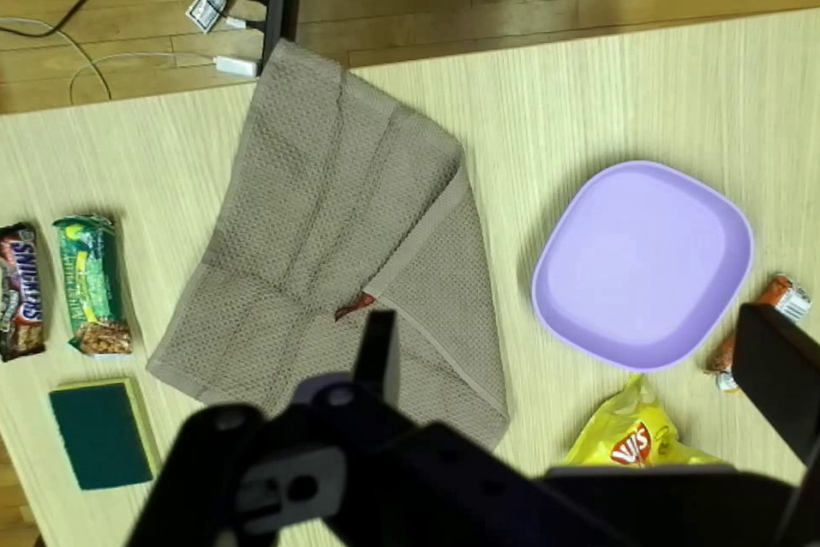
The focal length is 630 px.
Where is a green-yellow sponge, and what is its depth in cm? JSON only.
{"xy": [100, 436], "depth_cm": 60.3}
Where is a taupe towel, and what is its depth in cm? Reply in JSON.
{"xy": [324, 208], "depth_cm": 55.9}
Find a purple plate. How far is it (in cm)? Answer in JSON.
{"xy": [641, 264], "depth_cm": 59.5}
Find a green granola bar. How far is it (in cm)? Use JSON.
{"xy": [91, 278], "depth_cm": 54.5}
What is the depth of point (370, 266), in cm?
57.6
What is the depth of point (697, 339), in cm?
59.3
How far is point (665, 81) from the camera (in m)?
0.545
